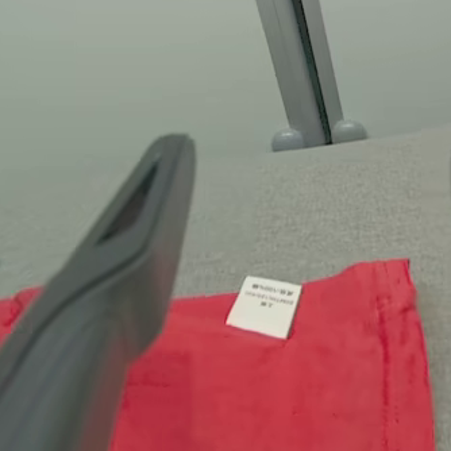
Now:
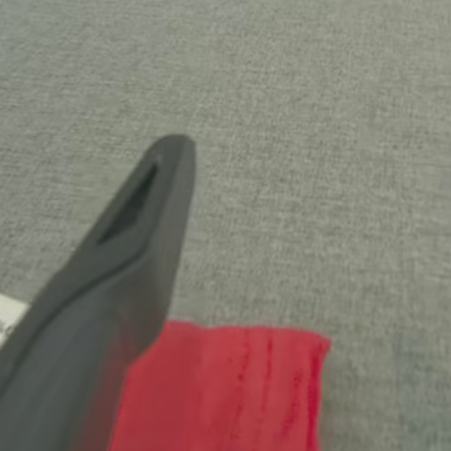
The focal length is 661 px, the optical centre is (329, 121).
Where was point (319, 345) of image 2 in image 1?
[403, 259]
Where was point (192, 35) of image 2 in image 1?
[297, 177]
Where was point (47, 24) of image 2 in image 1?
[213, 190]
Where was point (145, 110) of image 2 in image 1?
[285, 212]
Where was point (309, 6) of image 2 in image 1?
[358, 151]
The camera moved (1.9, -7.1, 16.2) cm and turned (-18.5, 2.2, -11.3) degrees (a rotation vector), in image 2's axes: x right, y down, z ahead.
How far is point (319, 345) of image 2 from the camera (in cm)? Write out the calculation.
Same point in image 1: (403, 259)
Lens distortion: small
Corrected for the turn = (403, 259) rotated by (18.5, -2.2, 11.3) degrees = (369, 54)
Parallax in y = 54 - 345 = -291 px
Pixels from centre = 54 - 121 = -67 px
Depth = (focal length * move down - pixels from centre * move ahead) / parallax = (661 * (-7.1) - (-67) * 16.2) / (-291) = (-4693.1 - (-1085.4)) / (-291) = -3607.7 / (-291) = 12.4 cm
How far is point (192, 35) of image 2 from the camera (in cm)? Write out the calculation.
Same point in image 1: (297, 177)
Lens distortion: small
Corrected for the turn = (297, 177) rotated by (18.5, -2.2, 11.3) degrees = (281, -49)
Parallax in x = 281 - 192 = 89 px
Pixels from centre = 281 - 329 = -48 px
Depth = (focal length * move right - pixels from centre * move ahead) / parallax = (661 * 1.9 - (-48) * 16.2) / 89 = (1255.9 - (-777.6)) / 89 = 2033.5 / 89 = 22.8 cm
